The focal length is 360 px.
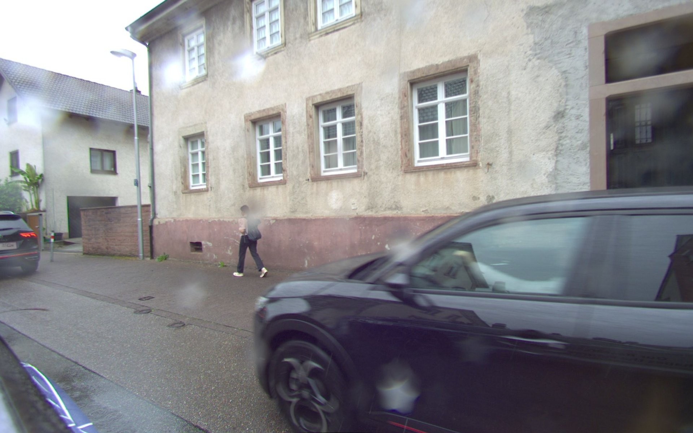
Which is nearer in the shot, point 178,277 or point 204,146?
point 178,277

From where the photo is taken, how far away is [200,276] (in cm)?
826

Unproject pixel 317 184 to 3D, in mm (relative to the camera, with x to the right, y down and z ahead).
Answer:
(-482, -615, 7460)

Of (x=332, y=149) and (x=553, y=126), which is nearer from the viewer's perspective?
(x=553, y=126)

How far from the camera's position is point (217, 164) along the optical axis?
30.6ft

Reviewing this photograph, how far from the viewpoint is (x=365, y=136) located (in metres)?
6.80

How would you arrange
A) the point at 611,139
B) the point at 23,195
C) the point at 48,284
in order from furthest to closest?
the point at 23,195 > the point at 48,284 > the point at 611,139

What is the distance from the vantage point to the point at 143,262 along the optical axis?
36.0ft

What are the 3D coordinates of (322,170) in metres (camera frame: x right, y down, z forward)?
(-0.39, -0.91, 7.62)

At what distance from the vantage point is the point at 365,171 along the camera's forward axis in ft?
22.1

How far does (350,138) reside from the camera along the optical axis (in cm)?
784

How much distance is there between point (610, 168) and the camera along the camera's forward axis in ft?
15.5

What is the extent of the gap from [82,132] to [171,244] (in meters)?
13.0

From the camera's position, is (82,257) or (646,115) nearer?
(646,115)

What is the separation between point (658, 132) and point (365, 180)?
4849 millimetres

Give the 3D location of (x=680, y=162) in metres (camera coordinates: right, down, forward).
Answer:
(5.36, -0.80, 5.70)

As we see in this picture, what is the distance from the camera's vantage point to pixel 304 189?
25.1 feet

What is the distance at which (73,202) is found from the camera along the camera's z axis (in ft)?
61.4

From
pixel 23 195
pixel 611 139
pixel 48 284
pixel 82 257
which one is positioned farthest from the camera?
pixel 23 195

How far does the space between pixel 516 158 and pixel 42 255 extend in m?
10.9

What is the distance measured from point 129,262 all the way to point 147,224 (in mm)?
1314

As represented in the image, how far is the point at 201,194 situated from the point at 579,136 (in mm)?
8576

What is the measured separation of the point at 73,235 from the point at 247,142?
15535 mm
